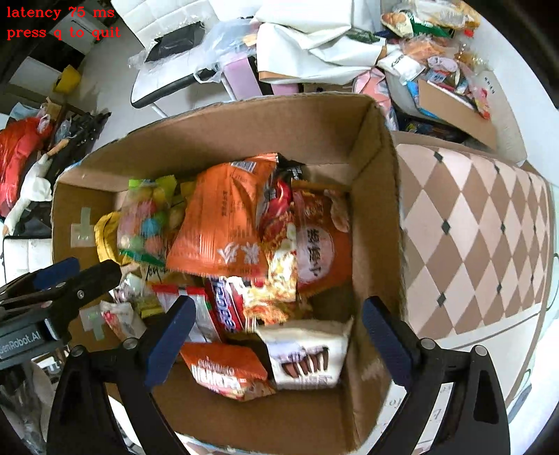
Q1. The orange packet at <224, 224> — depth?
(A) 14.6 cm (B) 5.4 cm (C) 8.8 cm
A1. A

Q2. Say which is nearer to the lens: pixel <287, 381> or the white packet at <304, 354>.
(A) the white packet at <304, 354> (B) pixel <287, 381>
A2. A

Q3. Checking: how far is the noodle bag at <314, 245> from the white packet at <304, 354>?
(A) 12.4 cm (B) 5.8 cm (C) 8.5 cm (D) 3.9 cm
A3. C

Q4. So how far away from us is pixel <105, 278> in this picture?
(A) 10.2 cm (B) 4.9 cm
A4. A

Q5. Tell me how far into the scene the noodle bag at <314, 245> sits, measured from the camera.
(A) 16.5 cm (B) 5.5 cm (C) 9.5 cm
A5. A

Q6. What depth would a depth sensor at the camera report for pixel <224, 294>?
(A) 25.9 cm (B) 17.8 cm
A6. B

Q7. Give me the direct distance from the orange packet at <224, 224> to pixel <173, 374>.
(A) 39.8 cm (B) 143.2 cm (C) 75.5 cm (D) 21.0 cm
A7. D

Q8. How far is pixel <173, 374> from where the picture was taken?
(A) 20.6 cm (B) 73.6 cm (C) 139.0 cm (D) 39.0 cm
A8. A

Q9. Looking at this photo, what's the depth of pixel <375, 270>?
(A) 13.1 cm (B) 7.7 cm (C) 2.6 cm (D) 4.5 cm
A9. A

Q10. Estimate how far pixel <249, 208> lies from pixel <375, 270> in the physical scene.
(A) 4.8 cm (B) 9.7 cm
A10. B

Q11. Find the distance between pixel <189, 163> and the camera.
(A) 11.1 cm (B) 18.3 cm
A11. B

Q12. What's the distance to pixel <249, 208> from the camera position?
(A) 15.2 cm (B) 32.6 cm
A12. A

